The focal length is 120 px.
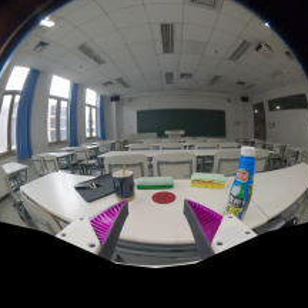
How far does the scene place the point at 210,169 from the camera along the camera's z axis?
5.351 ft

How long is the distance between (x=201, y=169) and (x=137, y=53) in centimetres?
284.2

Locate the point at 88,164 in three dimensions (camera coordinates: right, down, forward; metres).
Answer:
(-1.442, 0.234, 2.506)

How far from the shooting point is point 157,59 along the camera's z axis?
2561 millimetres

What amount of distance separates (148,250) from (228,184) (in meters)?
0.444

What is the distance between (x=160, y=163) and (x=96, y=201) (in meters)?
0.857

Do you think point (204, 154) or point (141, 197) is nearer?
point (141, 197)

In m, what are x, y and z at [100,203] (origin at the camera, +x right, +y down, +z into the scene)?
(-0.194, 0.178, 0.398)

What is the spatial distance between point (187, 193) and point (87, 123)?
5.453 m

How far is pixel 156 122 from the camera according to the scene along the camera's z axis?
599.3 centimetres

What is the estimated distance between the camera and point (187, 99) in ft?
18.981

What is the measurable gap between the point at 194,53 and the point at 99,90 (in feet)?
13.558

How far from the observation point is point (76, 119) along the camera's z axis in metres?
3.715

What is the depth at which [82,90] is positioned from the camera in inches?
151.02

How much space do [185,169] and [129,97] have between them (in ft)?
19.737

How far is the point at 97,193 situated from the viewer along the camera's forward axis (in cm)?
47.0

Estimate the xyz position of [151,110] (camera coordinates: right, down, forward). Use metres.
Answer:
(-0.109, -2.156, 5.938)

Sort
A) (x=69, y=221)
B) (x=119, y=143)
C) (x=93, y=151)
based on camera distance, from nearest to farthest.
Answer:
(x=69, y=221), (x=93, y=151), (x=119, y=143)

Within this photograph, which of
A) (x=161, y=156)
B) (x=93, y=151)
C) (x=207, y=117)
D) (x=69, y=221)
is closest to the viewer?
(x=69, y=221)

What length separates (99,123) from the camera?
542.4cm

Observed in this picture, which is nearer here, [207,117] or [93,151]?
[93,151]

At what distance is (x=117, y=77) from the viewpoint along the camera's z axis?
356.1cm

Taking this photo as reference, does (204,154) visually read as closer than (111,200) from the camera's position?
No
